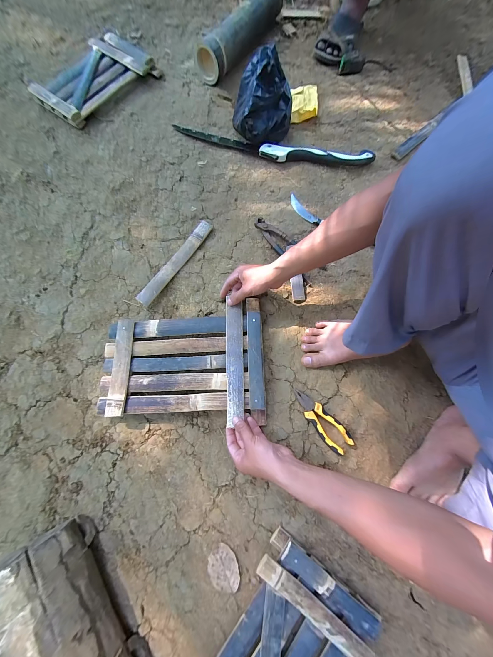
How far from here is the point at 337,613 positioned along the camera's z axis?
0.400 m

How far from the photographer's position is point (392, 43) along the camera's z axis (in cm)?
85.6

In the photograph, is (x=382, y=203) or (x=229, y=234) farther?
(x=229, y=234)

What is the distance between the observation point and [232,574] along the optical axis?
432mm

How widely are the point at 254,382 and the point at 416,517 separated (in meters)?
0.298

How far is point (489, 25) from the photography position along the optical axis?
88.2 cm

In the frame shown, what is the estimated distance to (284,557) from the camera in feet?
1.361

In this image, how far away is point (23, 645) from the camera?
1.070 ft

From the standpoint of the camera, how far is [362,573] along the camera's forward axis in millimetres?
439

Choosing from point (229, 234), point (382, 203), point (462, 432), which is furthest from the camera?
point (229, 234)

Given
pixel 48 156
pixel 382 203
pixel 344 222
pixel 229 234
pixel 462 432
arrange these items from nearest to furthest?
1. pixel 382 203
2. pixel 344 222
3. pixel 462 432
4. pixel 229 234
5. pixel 48 156

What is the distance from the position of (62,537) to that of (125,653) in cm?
21.7

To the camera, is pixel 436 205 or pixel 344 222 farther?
pixel 344 222

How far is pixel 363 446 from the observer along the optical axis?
0.475 metres

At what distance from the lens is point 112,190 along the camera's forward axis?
2.113ft

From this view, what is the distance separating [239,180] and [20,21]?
120.4 centimetres

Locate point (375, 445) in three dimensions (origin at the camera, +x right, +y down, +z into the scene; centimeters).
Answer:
(27.4, 24.9, 47.9)

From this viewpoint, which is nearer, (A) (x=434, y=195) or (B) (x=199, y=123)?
(A) (x=434, y=195)

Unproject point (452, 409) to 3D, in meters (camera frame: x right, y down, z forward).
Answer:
(0.439, 0.173, 0.481)

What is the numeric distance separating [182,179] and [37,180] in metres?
0.431

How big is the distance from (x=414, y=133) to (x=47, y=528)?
1403mm

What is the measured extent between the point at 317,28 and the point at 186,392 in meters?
1.378

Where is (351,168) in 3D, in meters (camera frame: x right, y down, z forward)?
(0.313, -0.477, 0.673)
